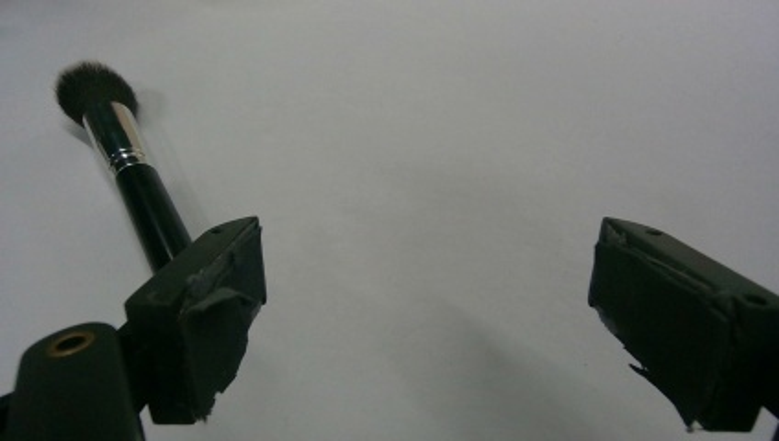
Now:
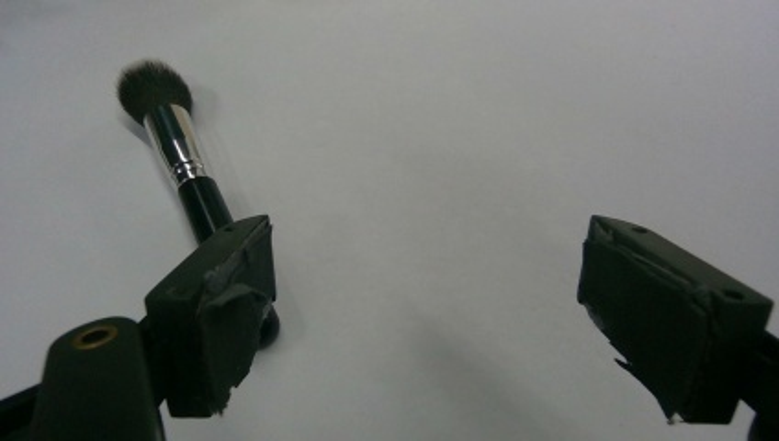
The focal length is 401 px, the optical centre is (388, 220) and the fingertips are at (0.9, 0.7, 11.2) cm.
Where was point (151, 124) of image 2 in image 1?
[90, 121]
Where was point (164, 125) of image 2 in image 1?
[103, 121]
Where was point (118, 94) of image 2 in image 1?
[56, 97]
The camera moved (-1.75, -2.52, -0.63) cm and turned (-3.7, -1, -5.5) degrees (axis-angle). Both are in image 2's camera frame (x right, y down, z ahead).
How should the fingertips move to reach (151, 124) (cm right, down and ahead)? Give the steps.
In image 1: (90, 121)
Lens distortion: small
Corrected for the turn = (90, 121) rotated by (3.7, 1, 5.5) degrees = (107, 66)
Disparity in y = 66 − 124 = -58 px
Pixels from centre = 66 − 220 = -154 px
Depth = (focal length × move down − pixels from centre × move ahead) ÷ disparity = (401 × (-2.52) − (-154) × (-0.63)) ÷ (-58) = (-1010.52 − 97.02) ÷ (-58) = -1107.54 ÷ (-58) = 19.1 cm
Right of the camera = (x − centre x) × depth ÷ focal length = (151 − 388) × 19.1 ÷ 401 = -11.3 cm
Down from the camera = (y − centre y) × depth ÷ focal length = (124 − 220) × 19.1 ÷ 401 = -4.6 cm
From the fingertips = (right, down, depth) − fingertips = (-11.3, -4.6, 19.1) − (0.9, 0.7, 11.2) = (-12.2, -5.3, 7.9) cm
Between the fingers? no
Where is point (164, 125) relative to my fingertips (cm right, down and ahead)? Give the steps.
In image 1: (103, 121)
Lens distortion: small
Corrected for the turn = (103, 121) rotated by (3.7, 1, 5.5) degrees = (120, 67)
Disparity in y = 67 − 125 = -58 px
Pixels from centre = 67 − 220 = -153 px
Depth = (focal length × move down − pixels from centre × move ahead) ÷ disparity = (401 × (-2.52) − (-153) × (-0.63)) ÷ (-58) = (-1010.52 − 96.39) ÷ (-58) = -1106.91 ÷ (-58) = 19.1 cm
Right of the camera = (x − centre x) × depth ÷ focal length = (164 − 388) × 19.1 ÷ 401 = -10.7 cm
Down from the camera = (y − centre y) × depth ÷ focal length = (125 − 220) × 19.1 ÷ 401 = -4.5 cm
From the fingertips = (right, down, depth) − fingertips = (-10.7, -4.5, 19.1) − (0.9, 0.7, 11.2) = (-11.6, -5.2, 7.9) cm
Between the fingers? no
